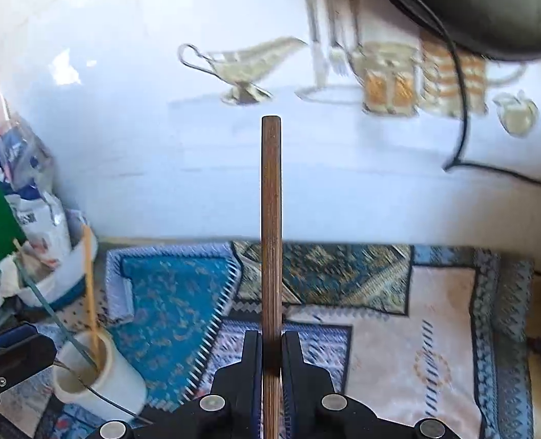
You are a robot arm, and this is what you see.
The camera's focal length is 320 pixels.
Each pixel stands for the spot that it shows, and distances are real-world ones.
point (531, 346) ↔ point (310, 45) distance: 0.42 m
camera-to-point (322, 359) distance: 0.34 m
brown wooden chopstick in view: yes
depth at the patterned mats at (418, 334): 0.35 m
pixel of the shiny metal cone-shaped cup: not in frame
